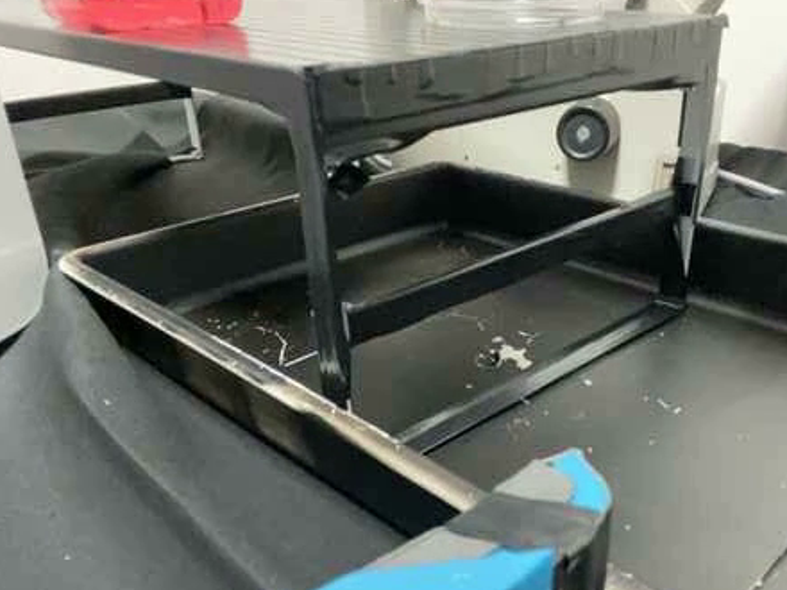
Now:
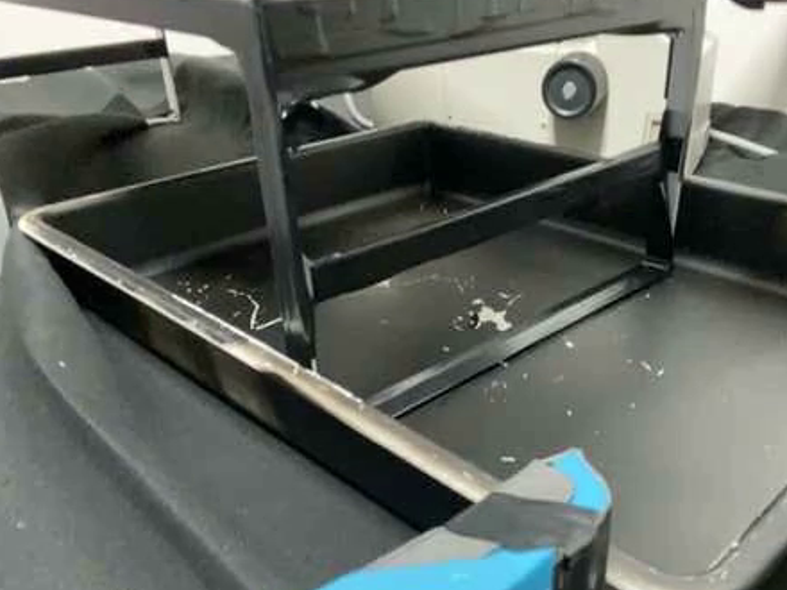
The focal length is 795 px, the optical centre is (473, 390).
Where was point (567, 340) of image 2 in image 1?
[586, 378]
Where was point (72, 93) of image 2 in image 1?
[98, 132]
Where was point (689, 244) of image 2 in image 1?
[702, 284]
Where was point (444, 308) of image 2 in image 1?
[467, 346]
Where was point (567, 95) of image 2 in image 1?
[581, 139]
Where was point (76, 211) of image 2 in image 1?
[113, 253]
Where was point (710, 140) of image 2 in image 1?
[719, 179]
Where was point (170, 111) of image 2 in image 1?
[192, 149]
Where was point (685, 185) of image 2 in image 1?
[698, 227]
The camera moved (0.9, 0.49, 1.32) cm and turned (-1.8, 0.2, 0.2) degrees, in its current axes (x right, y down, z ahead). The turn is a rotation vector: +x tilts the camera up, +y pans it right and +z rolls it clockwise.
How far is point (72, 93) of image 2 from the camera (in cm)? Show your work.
Match in image 1: (98, 132)
Lens distortion: too large to triangulate
Depth: about 74.2 cm
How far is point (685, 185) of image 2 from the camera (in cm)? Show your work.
Match in image 1: (698, 227)
Lens distortion: small
Corrected for the turn = (698, 227) rotated by (1.8, -0.2, -0.2) degrees = (696, 200)
Parallax in y = 200 - 185 = 15 px
Pixels from centre = 200 - 390 = -190 px
Depth = (focal length * move down - pixels from centre * move ahead) / parallax = (795 * 0.49 - (-190) * 1.32) / 15 = (389.55 - (-250.8)) / 15 = 640.35 / 15 = 42.7 cm
